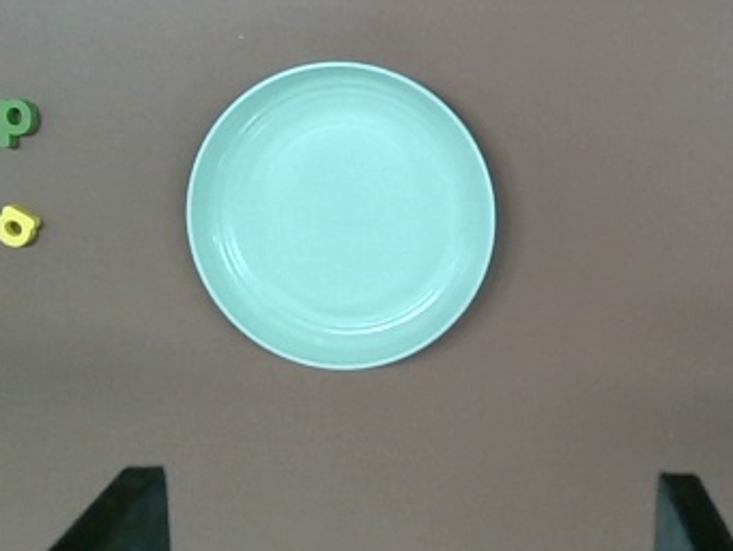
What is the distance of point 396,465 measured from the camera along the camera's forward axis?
1.956 feet

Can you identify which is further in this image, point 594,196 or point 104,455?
point 104,455

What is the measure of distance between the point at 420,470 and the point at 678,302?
21.2 centimetres

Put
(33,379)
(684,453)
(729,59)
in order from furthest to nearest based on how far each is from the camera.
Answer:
(33,379) → (684,453) → (729,59)

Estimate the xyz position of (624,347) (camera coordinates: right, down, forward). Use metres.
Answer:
(0.174, 0.049, 0.552)

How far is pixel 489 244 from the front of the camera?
1.734ft

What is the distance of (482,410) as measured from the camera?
1.895 ft

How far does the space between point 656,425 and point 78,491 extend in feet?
1.347

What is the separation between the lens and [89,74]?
571mm

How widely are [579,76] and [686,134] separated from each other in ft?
0.263

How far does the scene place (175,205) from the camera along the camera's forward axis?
581 millimetres

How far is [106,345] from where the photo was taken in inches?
24.06

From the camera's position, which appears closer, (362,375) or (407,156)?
(407,156)

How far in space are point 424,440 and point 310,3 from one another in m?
0.305

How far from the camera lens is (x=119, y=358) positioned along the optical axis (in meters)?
0.612

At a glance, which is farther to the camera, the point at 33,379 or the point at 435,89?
the point at 33,379

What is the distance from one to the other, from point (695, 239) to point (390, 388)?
0.753 feet

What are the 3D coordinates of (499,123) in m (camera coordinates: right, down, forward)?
(0.087, -0.099, 0.534)

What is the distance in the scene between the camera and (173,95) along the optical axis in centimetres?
56.5

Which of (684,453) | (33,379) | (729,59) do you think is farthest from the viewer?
(33,379)

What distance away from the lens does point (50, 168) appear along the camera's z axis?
59.0 centimetres

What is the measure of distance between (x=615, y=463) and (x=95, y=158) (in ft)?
1.348

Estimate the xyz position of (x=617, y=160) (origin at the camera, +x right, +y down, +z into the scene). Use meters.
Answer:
(0.164, -0.075, 0.526)
